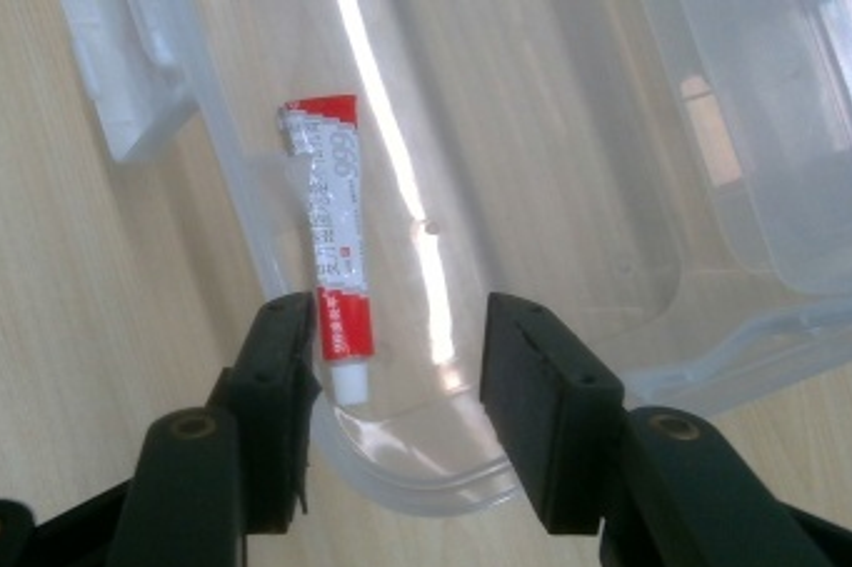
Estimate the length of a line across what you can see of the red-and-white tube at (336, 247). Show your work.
True size ≈ 12.9 cm
Edge pixels: (315, 97), (359, 404)
Apparent size = √((359 - 315)² + (404 - 97)²) = 310 px
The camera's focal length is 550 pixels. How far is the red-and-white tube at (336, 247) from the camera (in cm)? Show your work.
Distance from the camera = focal length × true size / apparent size = 550 × 12.9 / 310 = 22.9 cm
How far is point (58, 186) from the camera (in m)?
0.228
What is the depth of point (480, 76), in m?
0.247
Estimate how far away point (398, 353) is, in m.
0.239
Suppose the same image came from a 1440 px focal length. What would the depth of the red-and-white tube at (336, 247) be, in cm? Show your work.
Distance from the camera = focal length × true size / apparent size = 1440 × 12.9 / 310 = 59.9 cm
